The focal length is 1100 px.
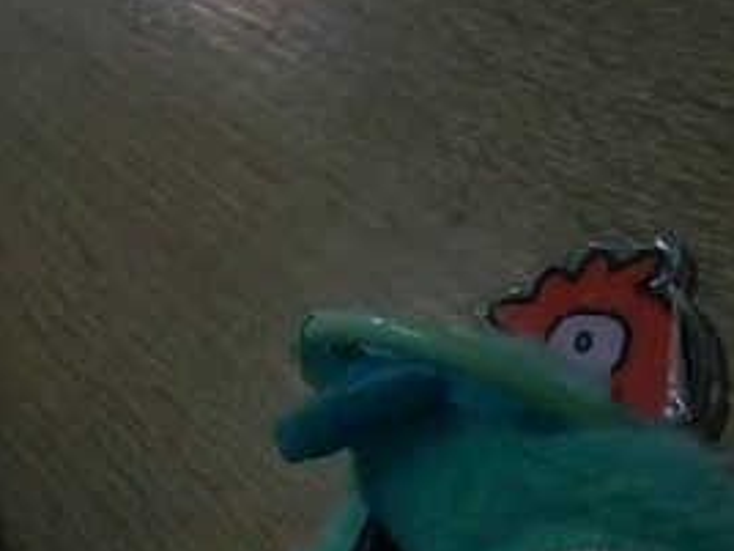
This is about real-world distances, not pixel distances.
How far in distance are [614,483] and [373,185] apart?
0.303ft

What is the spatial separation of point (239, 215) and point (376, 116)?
27 millimetres

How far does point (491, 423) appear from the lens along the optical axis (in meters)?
0.09

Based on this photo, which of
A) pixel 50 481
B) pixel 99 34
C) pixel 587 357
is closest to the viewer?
pixel 587 357

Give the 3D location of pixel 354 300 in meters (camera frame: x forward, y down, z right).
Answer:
(0.162, 0.004, -0.002)

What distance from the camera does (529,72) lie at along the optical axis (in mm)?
164

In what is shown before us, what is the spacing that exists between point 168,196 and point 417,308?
0.06 meters

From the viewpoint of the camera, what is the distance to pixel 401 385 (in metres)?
0.10

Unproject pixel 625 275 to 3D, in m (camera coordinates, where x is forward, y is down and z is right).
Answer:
(0.138, 0.000, 0.032)

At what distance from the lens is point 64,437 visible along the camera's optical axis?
0.598 feet

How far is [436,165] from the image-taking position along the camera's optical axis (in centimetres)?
16.6

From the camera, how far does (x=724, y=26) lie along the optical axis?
149 mm

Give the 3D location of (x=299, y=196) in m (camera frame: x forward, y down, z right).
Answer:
(0.179, -0.012, -0.010)

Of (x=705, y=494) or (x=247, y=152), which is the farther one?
(x=247, y=152)

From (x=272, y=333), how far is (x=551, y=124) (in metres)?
0.05

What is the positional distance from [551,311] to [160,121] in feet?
0.31

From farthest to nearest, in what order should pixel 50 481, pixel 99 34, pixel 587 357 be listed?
pixel 99 34 → pixel 50 481 → pixel 587 357

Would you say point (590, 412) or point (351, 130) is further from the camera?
point (351, 130)

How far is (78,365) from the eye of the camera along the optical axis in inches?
7.43

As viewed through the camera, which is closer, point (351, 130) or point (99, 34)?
point (351, 130)

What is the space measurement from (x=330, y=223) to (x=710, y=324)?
2.54 inches

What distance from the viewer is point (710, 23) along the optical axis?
151 millimetres

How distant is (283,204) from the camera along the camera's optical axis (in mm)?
180
